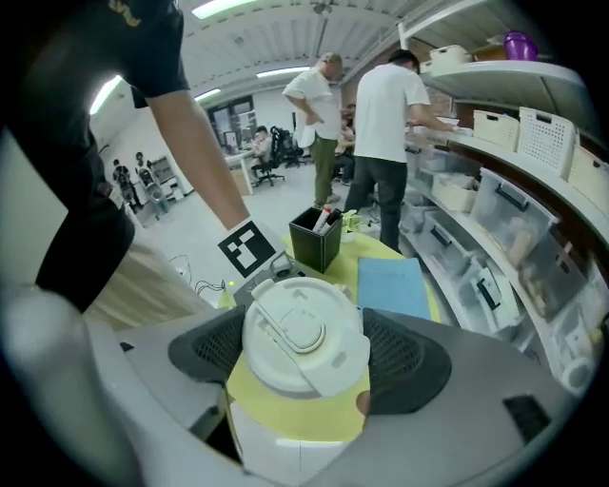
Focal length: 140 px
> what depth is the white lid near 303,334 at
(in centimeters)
7.6 centimeters.
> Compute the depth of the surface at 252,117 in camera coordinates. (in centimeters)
380.0 centimeters.
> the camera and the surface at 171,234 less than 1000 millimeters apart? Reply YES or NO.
NO.
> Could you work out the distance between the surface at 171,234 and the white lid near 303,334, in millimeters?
3065 millimeters.
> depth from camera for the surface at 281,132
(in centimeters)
244.4 centimeters.
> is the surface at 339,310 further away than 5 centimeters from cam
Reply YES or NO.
YES.
